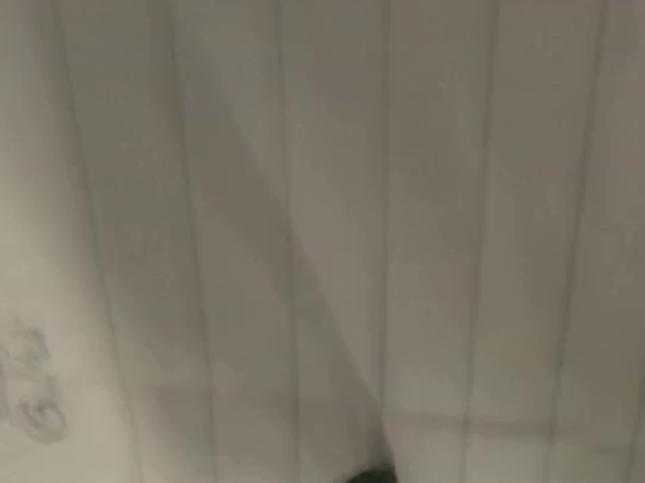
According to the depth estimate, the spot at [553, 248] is thirteen centimetres from the camera.
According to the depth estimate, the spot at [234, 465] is fifteen centimetres from the camera.
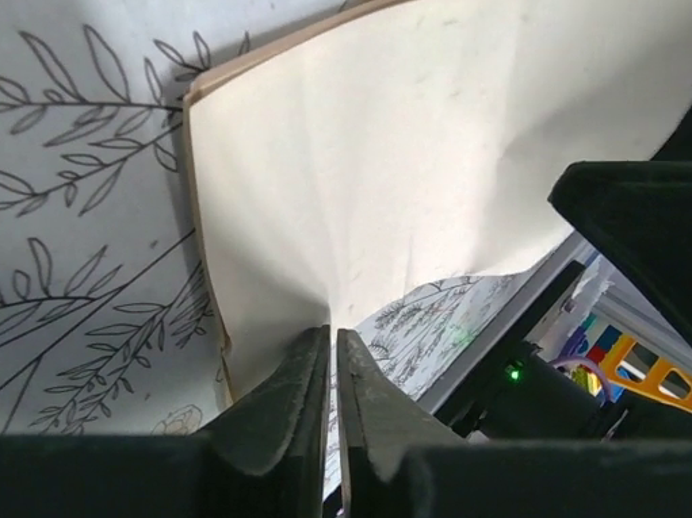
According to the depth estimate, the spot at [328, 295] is fourteen centimetres from the camera.
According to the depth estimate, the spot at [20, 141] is six centimetres from the camera.
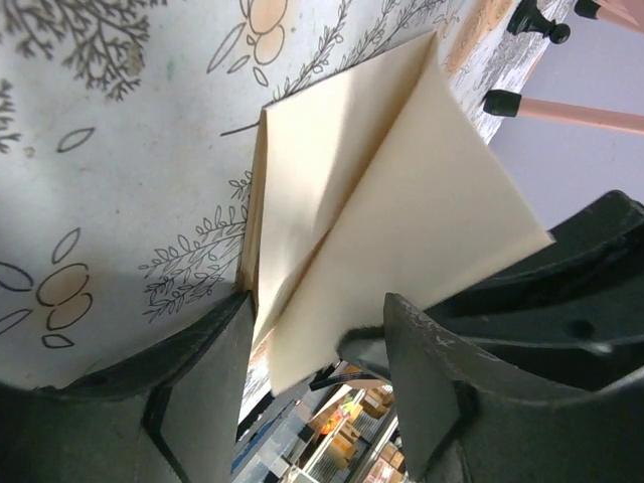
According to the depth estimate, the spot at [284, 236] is fourteen centimetres from the camera.
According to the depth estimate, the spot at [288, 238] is fourteen centimetres from the camera.
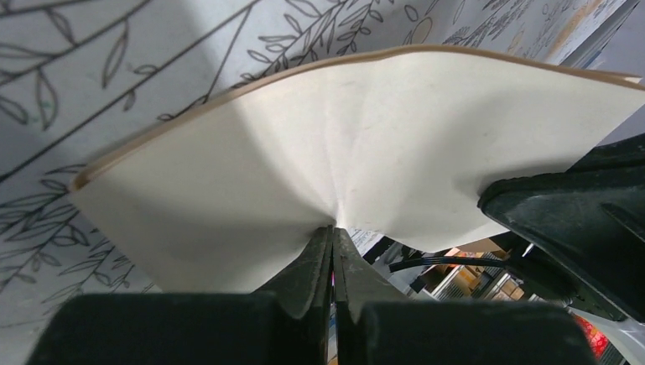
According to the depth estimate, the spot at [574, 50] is thirty-four centimetres from the camera.
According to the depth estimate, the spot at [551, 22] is nineteen centimetres from the camera.
